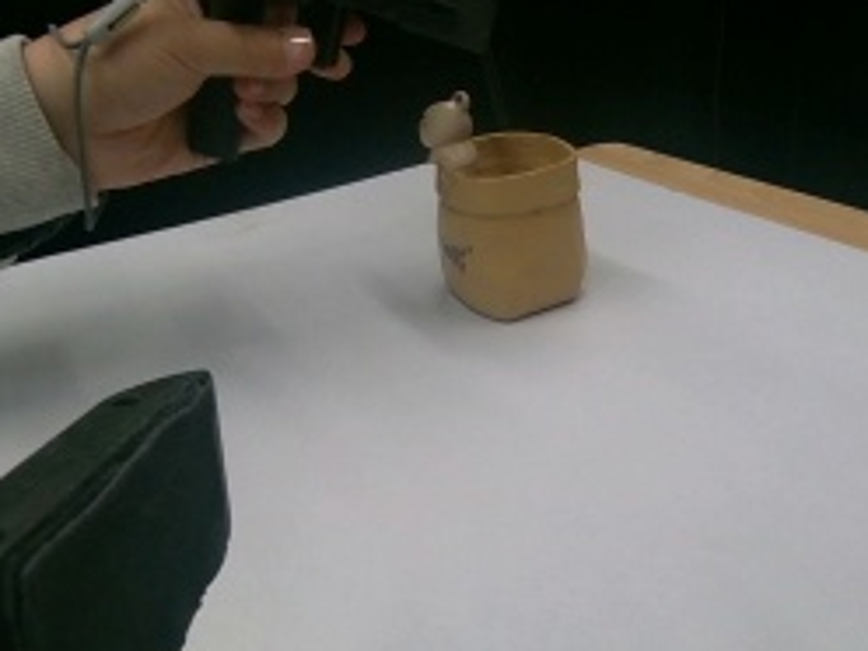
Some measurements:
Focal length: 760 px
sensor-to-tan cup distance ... 0.367 metres
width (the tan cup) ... 0.073 metres
